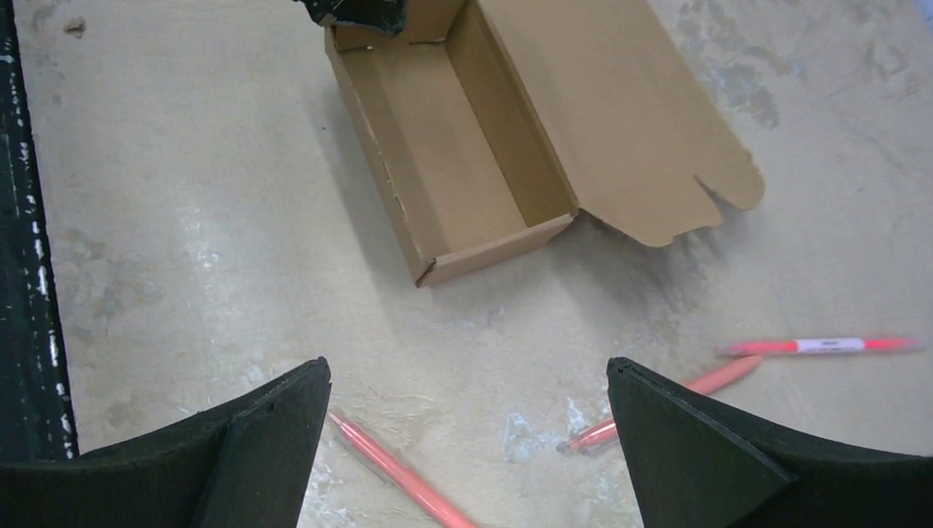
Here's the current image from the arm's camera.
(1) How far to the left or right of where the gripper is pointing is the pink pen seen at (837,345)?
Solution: right by 24.8 cm
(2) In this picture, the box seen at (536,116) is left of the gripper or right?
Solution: right
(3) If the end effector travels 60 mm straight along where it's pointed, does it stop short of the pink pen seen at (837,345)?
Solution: yes
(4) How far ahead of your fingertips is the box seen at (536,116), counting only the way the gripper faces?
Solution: around 20.0 cm
